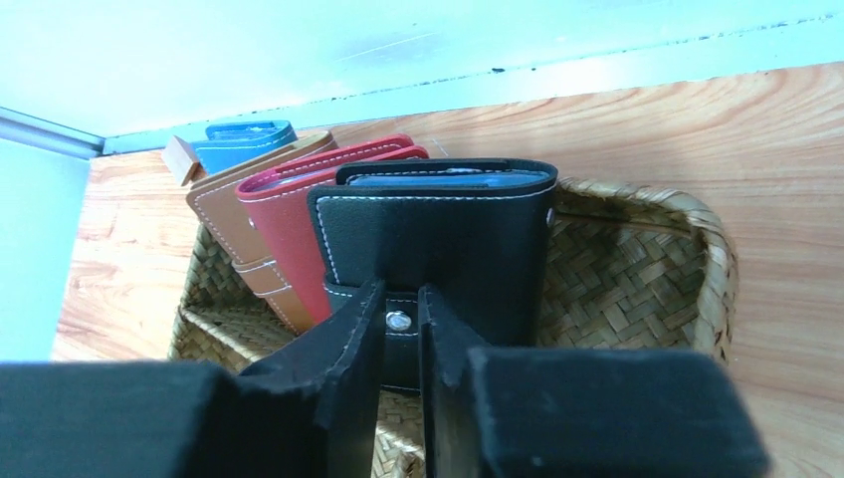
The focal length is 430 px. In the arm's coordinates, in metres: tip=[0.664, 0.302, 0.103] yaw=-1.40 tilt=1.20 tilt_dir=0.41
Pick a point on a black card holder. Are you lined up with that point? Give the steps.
Black card holder: pixel (438, 229)
Where the gripper would land, going straight down: (400, 288)
Error right in the image ≈ 0.024 m
Error up in the image ≈ 0.014 m
Image right, in the arm's axes = (cos(yaw), sin(yaw)) = (cos(-1.40), sin(-1.40)) = (0.170, -0.985)
Image up, in the arm's axes = (-sin(yaw), cos(yaw)) = (0.985, 0.170)
Move = error right × image right + error up × image up = 0.024 × (0.170, -0.985) + 0.014 × (0.985, 0.170) = (0.018, -0.021) m
Goal = tip + move = (0.664, 0.302) + (0.018, -0.021) = (0.682, 0.281) m
Length of the move = √(0.018² + (-0.021)²) = 0.028 m
Lined up (within 0.02 m)? 0.028 ≥ 0.02, so no
